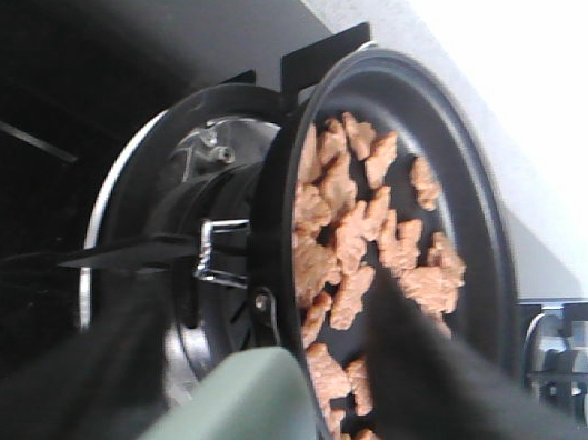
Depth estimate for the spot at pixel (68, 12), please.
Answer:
20 cm
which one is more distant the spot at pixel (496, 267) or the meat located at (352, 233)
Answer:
The spot at pixel (496, 267)
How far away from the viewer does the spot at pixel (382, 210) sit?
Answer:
22 cm
